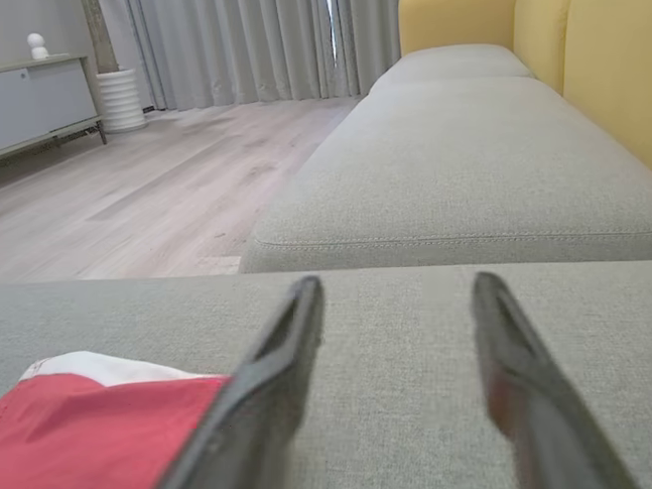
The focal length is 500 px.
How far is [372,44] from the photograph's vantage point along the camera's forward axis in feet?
11.217

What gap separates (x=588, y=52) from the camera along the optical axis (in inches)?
43.16

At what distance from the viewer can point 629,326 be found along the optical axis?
288mm

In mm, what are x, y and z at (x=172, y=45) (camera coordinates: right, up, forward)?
(-1092, 1434, 3759)

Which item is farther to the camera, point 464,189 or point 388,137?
point 388,137

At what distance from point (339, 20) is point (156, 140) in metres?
1.482

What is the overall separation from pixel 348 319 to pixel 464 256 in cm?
24.3

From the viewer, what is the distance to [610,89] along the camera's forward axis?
36.42 inches

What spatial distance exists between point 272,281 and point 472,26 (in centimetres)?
243.9

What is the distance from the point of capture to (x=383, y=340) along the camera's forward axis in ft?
1.011

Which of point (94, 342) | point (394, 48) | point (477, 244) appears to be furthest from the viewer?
point (394, 48)

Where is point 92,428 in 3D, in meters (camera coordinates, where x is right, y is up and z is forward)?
(-0.098, -0.078, 0.222)

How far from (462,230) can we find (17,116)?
98.01 inches

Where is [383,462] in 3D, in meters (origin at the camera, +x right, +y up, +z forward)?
(0.026, -0.099, 0.223)

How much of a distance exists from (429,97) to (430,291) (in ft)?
2.894

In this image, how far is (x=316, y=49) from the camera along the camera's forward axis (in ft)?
11.601

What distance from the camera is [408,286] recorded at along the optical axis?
38.4 centimetres

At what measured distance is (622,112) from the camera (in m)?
0.845

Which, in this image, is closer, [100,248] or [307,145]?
[100,248]

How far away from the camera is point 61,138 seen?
323.3cm

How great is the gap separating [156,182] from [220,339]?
1.933 m

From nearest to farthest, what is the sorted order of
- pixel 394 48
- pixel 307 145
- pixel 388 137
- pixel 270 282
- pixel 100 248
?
pixel 270 282 < pixel 388 137 < pixel 100 248 < pixel 307 145 < pixel 394 48
